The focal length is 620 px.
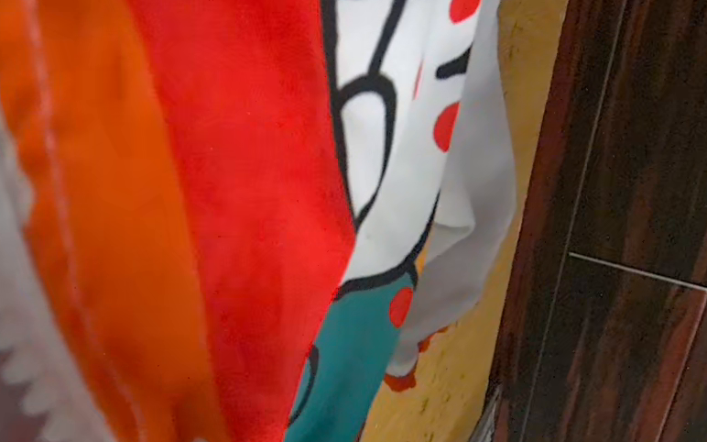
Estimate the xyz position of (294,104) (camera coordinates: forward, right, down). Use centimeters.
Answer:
(8.4, -0.8, -1.4)

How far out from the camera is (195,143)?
0.248ft

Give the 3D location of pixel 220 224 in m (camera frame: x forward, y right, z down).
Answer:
(0.081, -0.018, 0.001)

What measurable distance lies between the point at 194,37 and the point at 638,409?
1.940ft

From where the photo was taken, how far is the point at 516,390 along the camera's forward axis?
0.614 meters

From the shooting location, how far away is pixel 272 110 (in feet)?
0.268

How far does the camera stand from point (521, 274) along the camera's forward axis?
1.913ft

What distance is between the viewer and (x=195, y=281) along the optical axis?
8.1 cm

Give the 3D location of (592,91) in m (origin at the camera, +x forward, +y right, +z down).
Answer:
(0.525, 0.190, -0.094)

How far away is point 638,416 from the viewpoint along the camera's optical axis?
566mm

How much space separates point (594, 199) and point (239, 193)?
509 millimetres

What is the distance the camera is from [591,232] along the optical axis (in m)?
0.549

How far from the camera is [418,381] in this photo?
32.8 cm

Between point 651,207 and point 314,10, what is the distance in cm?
50.6

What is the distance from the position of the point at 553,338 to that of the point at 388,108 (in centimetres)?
52.0

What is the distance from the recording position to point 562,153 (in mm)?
545

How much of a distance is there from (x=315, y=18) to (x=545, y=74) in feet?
1.300

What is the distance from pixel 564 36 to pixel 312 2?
19.24 inches
